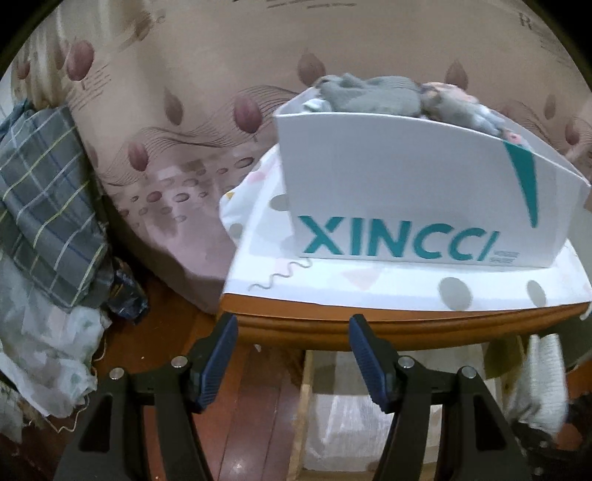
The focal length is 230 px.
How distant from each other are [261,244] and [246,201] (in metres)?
0.246

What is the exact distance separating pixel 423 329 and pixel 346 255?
0.081 meters

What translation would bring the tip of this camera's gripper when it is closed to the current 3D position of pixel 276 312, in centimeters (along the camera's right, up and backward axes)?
(-1.1, -0.5, -2.3)

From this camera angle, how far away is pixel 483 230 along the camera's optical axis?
12.2 cm

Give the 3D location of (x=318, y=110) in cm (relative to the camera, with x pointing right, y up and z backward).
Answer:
(2.0, 11.2, -15.0)

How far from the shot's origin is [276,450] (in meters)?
0.403

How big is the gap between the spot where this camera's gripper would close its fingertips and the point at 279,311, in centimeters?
2.5

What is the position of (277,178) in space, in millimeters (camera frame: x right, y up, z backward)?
(-19, 97, -281)

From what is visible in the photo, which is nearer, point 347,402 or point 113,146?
point 347,402

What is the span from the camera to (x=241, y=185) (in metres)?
0.426

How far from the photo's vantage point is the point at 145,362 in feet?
1.952

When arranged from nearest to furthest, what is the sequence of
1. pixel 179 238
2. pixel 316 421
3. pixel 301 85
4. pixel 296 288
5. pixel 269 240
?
1. pixel 296 288
2. pixel 269 240
3. pixel 316 421
4. pixel 301 85
5. pixel 179 238

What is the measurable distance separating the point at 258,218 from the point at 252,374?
49.7cm

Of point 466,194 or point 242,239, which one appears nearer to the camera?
point 466,194

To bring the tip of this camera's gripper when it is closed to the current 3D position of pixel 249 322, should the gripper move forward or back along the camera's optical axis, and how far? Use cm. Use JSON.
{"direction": "forward", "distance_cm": 2.6}

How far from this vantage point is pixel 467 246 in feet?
0.446

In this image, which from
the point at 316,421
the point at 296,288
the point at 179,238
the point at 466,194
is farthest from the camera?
the point at 179,238

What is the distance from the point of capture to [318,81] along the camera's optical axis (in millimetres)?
164

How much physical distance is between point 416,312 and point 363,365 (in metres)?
0.074

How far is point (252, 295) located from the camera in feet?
0.541

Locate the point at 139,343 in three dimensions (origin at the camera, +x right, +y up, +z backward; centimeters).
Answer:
(-55.6, -32.3, -64.7)

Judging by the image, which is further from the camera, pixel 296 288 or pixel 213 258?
pixel 213 258

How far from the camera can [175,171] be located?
0.444m

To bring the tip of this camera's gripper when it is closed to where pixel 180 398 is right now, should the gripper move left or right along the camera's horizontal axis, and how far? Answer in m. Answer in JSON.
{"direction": "left", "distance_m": 0.034}

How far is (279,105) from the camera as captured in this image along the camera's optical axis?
0.383m

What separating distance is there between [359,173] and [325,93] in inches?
3.71

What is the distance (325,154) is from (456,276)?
0.448 feet
